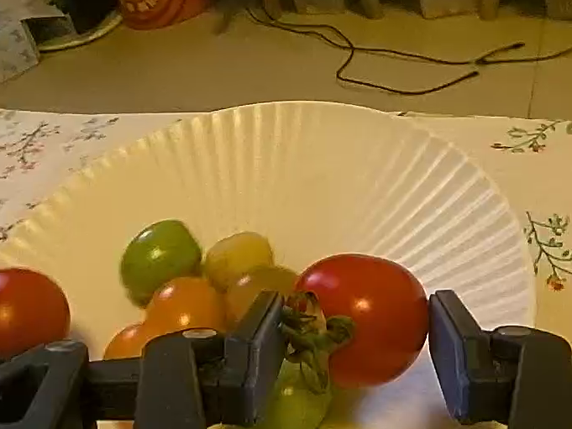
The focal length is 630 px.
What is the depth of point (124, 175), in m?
0.272
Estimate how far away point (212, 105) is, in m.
1.058
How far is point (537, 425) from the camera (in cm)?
6.9
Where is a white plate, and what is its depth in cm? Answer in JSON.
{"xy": [325, 178], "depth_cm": 26.4}
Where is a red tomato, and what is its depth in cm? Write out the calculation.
Location: (376, 292)
Edges: (345, 254), (394, 377)
Size in the image = sqrt((394 - 345)^2 + (377 - 254)^2) = 132 px
True size ≈ 3.0 cm
Distance from the camera = focal length * true size / size in the image = 630 * 3.0 / 132 = 14.3 cm
